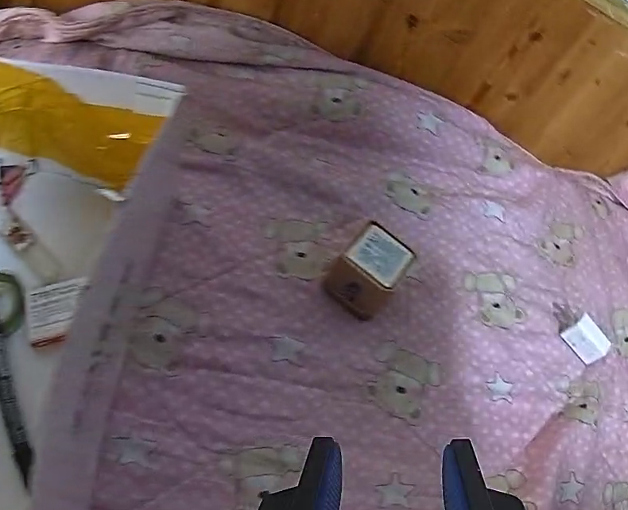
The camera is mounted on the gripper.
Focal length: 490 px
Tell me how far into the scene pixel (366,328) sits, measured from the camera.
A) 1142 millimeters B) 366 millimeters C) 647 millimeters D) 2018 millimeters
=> B
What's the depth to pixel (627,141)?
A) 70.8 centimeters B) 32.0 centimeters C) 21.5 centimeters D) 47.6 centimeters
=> D
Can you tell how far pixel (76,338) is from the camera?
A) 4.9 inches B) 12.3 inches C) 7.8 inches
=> C
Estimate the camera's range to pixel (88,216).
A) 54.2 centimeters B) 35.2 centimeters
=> B
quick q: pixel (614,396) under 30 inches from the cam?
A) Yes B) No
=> A
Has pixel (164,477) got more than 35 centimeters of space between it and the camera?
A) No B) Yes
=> A
